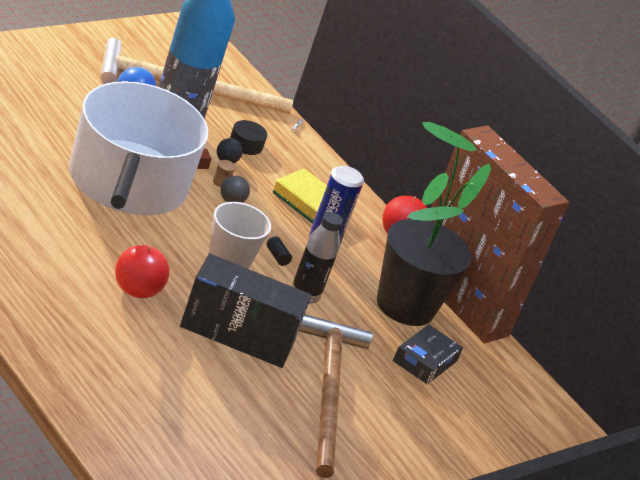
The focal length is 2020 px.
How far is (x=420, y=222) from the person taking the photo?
313.2 centimetres

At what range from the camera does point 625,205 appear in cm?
338.1

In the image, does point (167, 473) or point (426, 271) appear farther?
point (426, 271)

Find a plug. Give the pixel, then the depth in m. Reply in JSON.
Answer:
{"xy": [278, 250], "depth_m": 3.141}

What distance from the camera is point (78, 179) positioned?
3.151 meters

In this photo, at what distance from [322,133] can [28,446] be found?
0.872m

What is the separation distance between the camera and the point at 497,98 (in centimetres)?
358.2

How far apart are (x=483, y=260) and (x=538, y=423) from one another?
0.879 ft

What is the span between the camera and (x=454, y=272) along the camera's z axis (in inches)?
120.15

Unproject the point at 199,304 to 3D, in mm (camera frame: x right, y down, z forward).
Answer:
(-174, 93, 2925)

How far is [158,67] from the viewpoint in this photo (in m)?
3.451

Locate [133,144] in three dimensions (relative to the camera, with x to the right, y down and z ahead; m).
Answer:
(-0.303, -0.155, 3.285)

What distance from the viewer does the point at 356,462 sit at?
2832 mm

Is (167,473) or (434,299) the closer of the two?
(167,473)

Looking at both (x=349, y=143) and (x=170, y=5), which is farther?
(x=170, y=5)

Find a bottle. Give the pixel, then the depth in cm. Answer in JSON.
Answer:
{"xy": [319, 257], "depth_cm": 303.9}

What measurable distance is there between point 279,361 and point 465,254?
357mm

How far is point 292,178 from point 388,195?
23.17 inches

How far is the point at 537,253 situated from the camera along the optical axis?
306.0 cm
